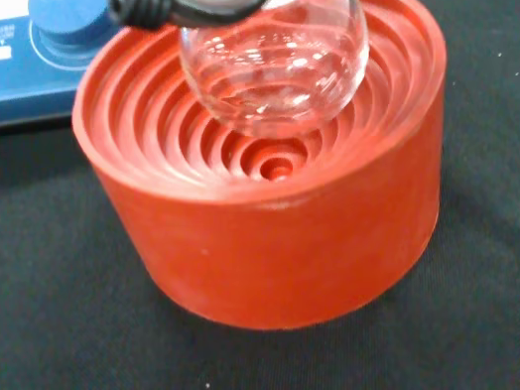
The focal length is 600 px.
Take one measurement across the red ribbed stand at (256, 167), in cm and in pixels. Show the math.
Actual size ≈ 8.1 cm
Edge pixels: (114, 205), (443, 119)
Apparent size = √((443 − 114)² + (205 − 119)²) = 340 px
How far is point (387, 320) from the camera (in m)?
0.153
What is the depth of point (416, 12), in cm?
15.7
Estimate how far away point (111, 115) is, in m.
0.158
